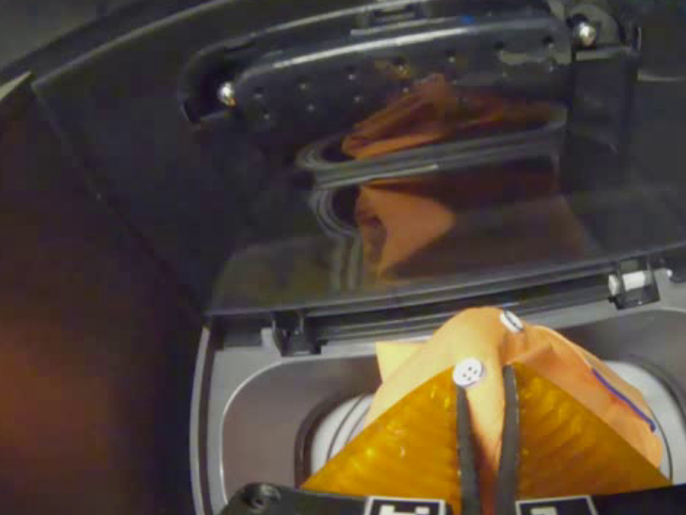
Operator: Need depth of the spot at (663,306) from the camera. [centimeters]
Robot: Approx. 22.7 centimeters.
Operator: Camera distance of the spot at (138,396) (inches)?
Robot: Approx. 12.4 inches.
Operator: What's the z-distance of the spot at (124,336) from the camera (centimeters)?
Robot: Approx. 31.6 centimeters.
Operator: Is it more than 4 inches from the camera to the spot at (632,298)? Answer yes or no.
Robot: Yes.
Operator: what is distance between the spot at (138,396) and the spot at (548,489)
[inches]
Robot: Approx. 12.5 inches.
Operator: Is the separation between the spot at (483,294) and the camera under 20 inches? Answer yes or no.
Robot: Yes.
